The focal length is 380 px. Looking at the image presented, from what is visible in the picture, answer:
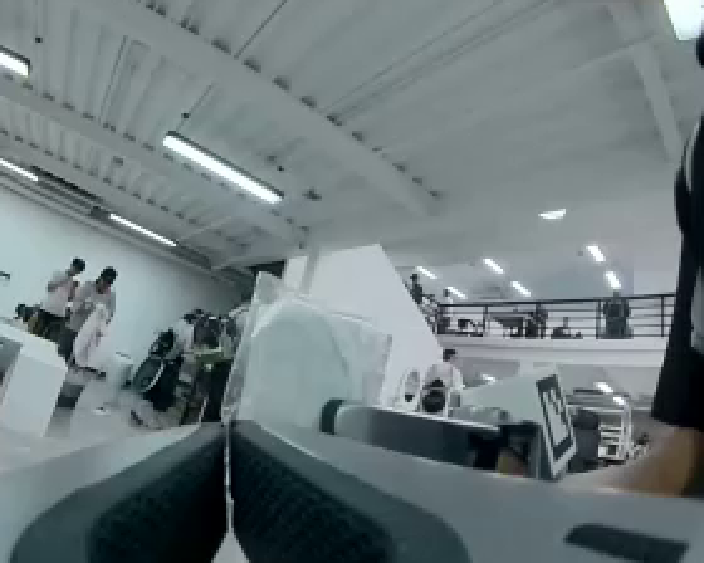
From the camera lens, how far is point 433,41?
6.251ft

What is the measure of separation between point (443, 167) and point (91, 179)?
4254mm

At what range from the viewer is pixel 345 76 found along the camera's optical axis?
2242 millimetres

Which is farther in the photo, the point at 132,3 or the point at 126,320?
the point at 126,320

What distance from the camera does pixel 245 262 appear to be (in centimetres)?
501.4

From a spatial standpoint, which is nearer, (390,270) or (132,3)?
(132,3)

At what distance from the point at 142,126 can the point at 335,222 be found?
2.35 metres

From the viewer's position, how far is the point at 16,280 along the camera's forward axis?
141.47 inches

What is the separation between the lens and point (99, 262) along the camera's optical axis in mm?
4244

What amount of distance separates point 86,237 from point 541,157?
505.5 cm

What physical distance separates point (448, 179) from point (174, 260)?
12.031 ft

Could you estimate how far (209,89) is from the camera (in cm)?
250.1

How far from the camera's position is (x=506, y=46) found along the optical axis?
1863mm

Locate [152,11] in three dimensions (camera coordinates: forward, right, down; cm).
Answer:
(174.2, -111.7, -166.8)

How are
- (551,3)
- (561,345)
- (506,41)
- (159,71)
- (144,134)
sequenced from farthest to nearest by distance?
(561,345), (144,134), (159,71), (506,41), (551,3)

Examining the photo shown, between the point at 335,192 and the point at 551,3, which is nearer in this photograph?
the point at 551,3

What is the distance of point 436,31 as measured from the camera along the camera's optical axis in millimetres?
1839

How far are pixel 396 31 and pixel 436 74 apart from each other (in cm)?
38.0

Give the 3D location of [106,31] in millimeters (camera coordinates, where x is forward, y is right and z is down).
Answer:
(1938, -1619, -1788)

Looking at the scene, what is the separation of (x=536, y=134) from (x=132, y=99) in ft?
10.47

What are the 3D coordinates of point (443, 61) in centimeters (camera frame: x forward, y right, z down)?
(203.8, 58.4, -122.6)

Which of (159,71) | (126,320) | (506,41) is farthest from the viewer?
(126,320)

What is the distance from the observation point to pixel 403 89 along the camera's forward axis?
2.29 meters
